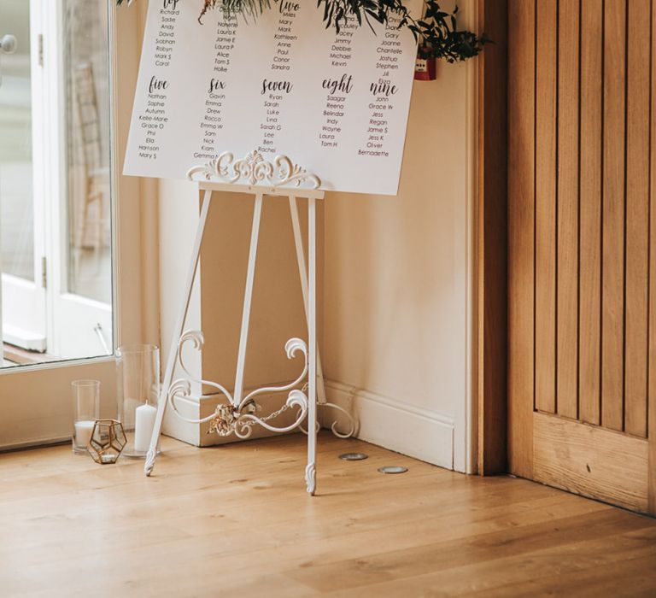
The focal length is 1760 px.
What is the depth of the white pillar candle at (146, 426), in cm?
544.6
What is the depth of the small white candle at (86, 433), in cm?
548.1
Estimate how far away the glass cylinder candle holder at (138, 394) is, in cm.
547.8
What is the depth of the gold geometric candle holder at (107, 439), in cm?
540.8
